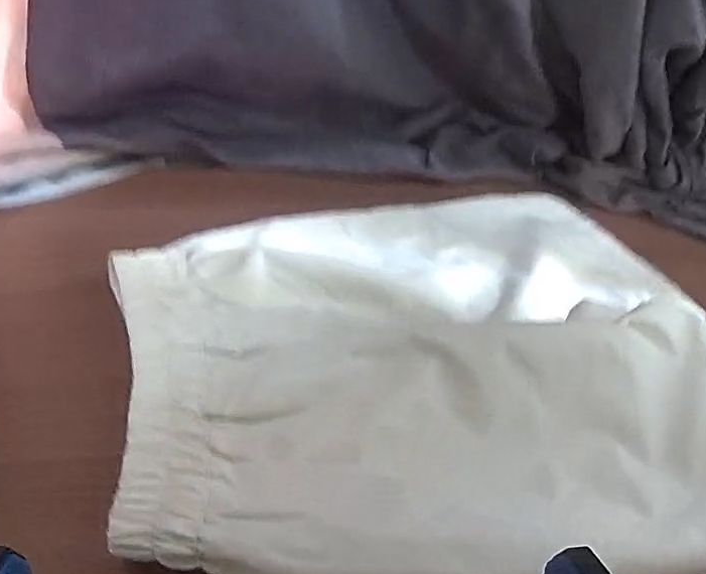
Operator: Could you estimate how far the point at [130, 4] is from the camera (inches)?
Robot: roughly 17.7 in
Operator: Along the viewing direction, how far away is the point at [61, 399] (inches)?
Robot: roughly 11.7 in
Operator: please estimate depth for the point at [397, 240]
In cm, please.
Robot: roughly 46.7 cm
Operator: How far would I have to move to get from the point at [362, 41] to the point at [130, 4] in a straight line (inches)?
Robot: roughly 8.1 in
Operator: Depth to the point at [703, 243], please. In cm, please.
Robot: roughly 58.9 cm
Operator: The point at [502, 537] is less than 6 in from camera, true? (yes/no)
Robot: no
